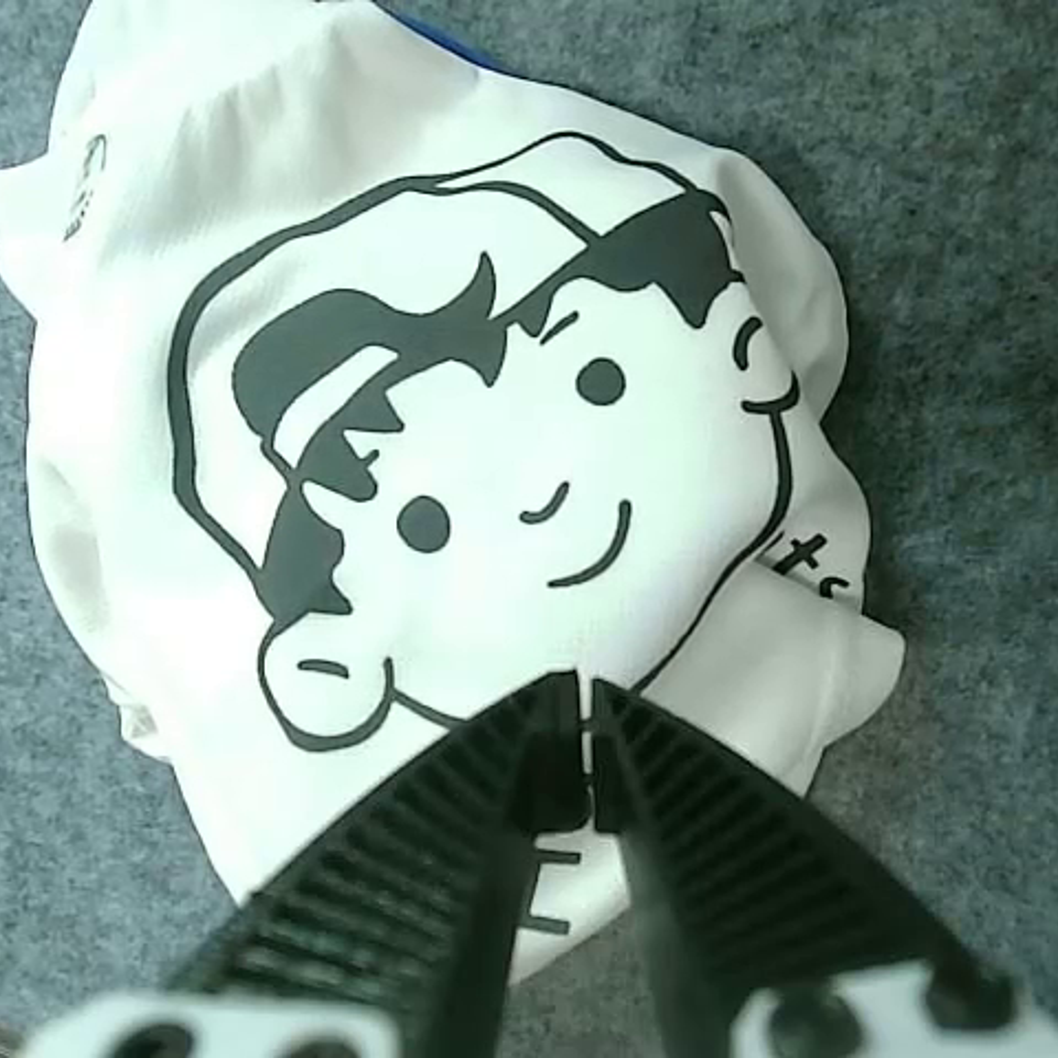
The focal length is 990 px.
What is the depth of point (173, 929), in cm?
28.1
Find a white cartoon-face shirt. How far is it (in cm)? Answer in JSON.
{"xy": [439, 364], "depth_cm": 19.9}
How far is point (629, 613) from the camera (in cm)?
17.6
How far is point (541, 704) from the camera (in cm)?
12.1
